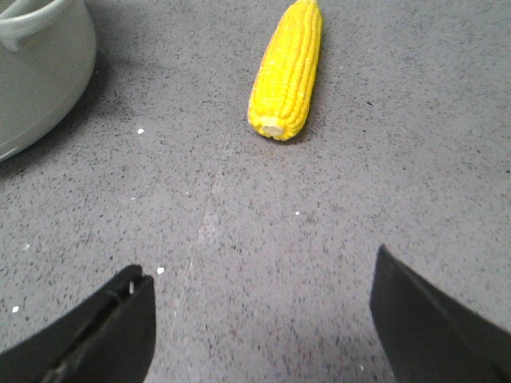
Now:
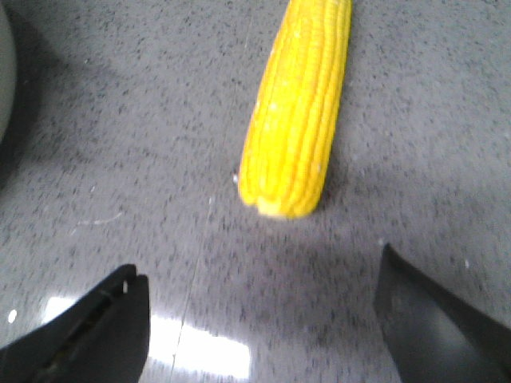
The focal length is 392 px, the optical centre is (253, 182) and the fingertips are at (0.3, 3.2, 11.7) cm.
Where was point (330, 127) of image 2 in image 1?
[310, 77]
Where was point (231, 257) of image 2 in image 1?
[242, 169]
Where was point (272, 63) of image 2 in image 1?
[270, 45]
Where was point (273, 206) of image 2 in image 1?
[272, 119]
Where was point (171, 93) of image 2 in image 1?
[199, 77]
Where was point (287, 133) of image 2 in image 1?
[281, 74]
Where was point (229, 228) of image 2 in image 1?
[240, 153]
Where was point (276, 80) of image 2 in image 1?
[273, 50]
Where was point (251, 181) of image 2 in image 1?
[257, 102]
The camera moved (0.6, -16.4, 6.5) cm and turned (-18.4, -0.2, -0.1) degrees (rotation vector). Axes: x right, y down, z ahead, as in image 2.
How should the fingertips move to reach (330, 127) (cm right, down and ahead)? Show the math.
In image 1: (310, 77)
Lens distortion: small
Corrected for the turn = (310, 77) rotated by (18.4, 0.2, 0.1) degrees = (321, -76)
Disparity in y = -76 - 127 = -203 px
Pixels from centre = -76 - 182 = -258 px
Depth = (focal length × move down - pixels from centre × move ahead) / disparity = (392 × (-16.4) - (-258) × 6.5) / (-203) = (-6428.8 - (-1677)) / (-203) = -4751.8 / (-203) = 23.4 cm
Right of the camera = (x - centre x) × depth / focal length = (330 - 253) × 23.4 / 392 = 4.6 cm
Down from the camera = (y - centre y) × depth / focal length = (127 - 182) × 23.4 / 392 = -3.3 cm
From the fingertips = (right, down, depth) - fingertips = (4.6, -3.3, 23.4) - (0.3, 3.2, 11.7) = (4.3, -6.5, 11.7) cm
Would the fingertips close on that exact spot? no
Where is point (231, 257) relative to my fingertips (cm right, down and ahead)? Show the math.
In image 1: (242, 169)
Lens distortion: small
Corrected for the turn = (242, 169) rotated by (18.4, 0.2, 0.1) degrees = (243, 37)
Disparity in y = 37 - 257 = -220 px
Pixels from centre = 37 - 182 = -145 px
Depth = (focal length × move down - pixels from centre × move ahead) / disparity = (392 × (-16.4) - (-145) × 6.5) / (-220) = (-6428.8 - (-942.5)) / (-220) = -5486.3 / (-220) = 24.9 cm
Right of the camera = (x - centre x) × depth / focal length = (231 - 253) × 24.9 / 392 = -1.4 cm
Down from the camera = (y - centre y) × depth / focal length = (257 - 182) × 24.9 / 392 = 4.8 cm
From the fingertips = (right, down, depth) - fingertips = (-1.4, 4.8, 24.9) - (0.3, 3.2, 11.7) = (-1.7, 1.6, 13.2) cm
Would the fingertips close on that exact spot? no
